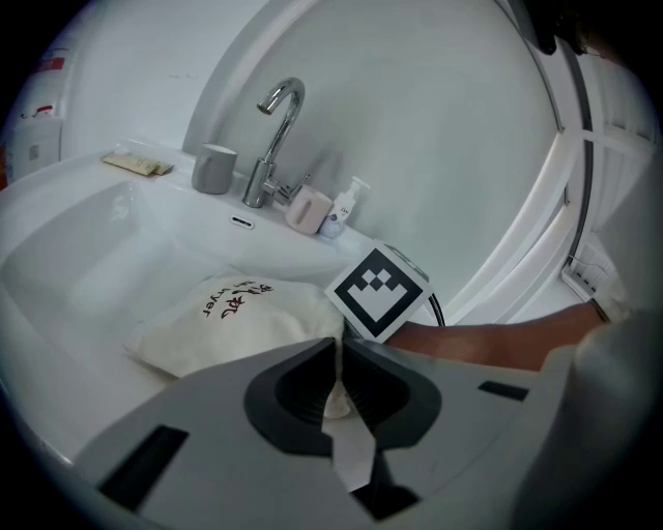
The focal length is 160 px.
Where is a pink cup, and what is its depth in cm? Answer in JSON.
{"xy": [308, 210], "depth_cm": 31.9}
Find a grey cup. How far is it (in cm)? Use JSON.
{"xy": [214, 169], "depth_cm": 23.6}
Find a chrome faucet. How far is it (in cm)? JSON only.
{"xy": [279, 137], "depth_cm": 25.4}
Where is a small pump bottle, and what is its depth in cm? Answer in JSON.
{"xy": [347, 204], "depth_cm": 36.6}
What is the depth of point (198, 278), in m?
0.264
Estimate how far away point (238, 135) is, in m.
0.371
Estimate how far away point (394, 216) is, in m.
0.622
